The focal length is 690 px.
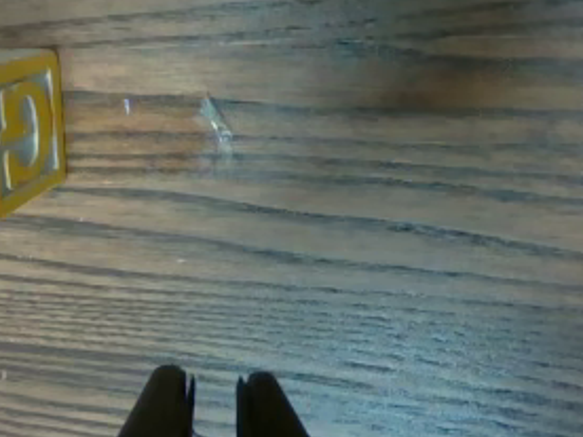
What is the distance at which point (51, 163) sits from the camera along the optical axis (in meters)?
0.145

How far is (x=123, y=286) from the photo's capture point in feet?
0.526

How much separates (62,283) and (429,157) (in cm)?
9.1

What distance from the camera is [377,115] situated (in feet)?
0.445

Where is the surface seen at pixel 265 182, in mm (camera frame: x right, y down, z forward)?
(-6, -8, 145)

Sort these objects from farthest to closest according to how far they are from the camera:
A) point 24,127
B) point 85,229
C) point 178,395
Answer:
point 85,229
point 24,127
point 178,395

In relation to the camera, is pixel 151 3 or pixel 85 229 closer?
pixel 151 3

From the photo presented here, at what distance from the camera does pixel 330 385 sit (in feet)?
0.520

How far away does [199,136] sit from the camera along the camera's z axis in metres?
0.144

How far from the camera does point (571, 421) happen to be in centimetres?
15.0

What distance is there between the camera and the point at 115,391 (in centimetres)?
17.1

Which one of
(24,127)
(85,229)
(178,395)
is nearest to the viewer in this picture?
(178,395)

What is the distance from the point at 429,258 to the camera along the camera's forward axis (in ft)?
0.472

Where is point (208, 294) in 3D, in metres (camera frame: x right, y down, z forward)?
(-0.019, 0.017, 0.157)

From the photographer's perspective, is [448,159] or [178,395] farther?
[448,159]

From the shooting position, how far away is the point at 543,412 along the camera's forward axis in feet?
0.494

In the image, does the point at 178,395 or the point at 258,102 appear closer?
the point at 178,395

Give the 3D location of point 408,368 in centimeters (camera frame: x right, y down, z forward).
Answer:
(2.5, 3.2, 15.3)

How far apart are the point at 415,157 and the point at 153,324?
0.072 m

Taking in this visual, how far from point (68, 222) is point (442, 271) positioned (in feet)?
0.276

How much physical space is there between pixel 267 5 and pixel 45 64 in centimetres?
4.9

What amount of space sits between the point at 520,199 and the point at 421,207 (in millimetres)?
19

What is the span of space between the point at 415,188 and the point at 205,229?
46mm
